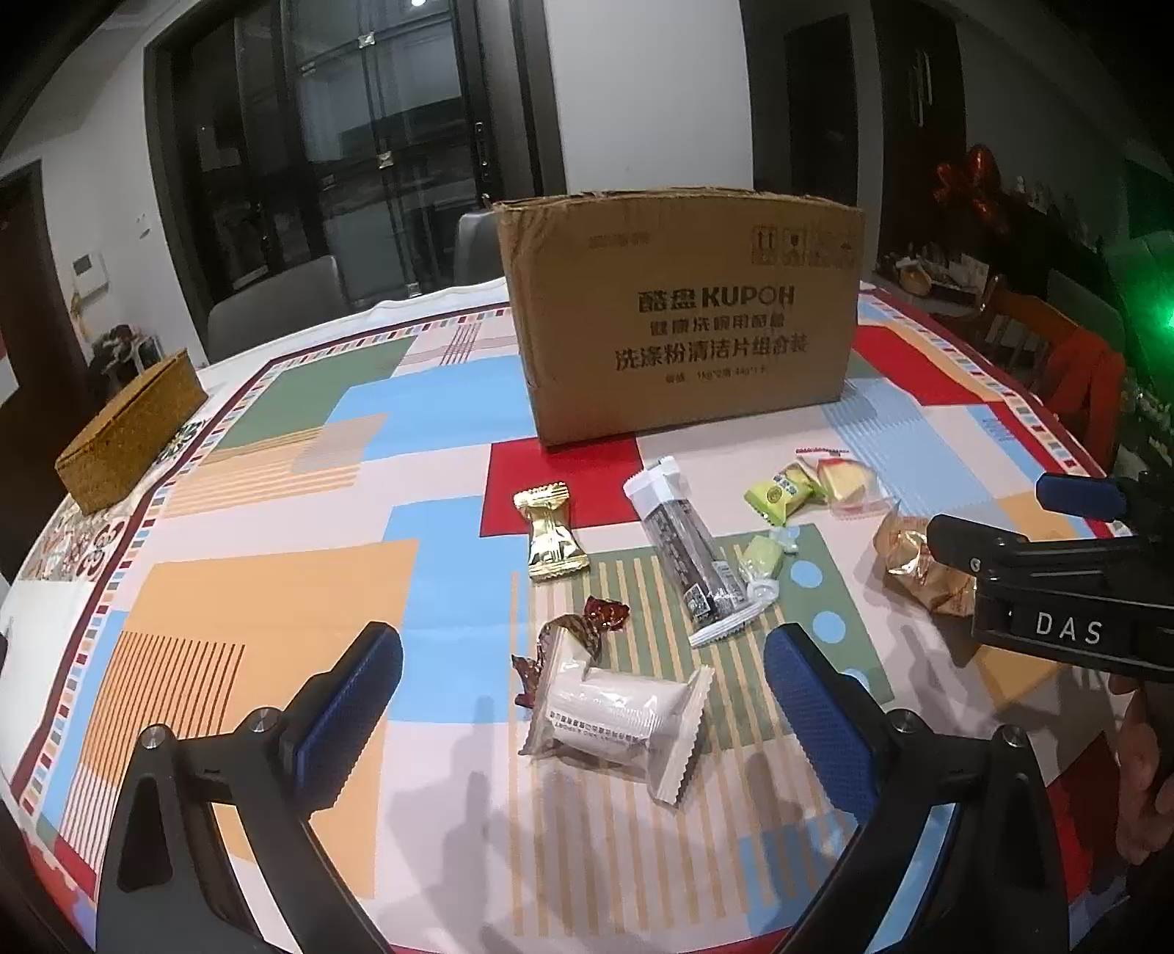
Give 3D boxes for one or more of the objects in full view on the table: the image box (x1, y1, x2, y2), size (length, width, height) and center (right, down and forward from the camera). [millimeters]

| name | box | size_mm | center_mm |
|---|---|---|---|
| white wrapped snack | [519, 615, 713, 804] | [65, 56, 30] | [10, 81, 148] |
| clear plastic snack packet | [624, 456, 747, 627] | [94, 28, 17] | [45, 31, 214] |

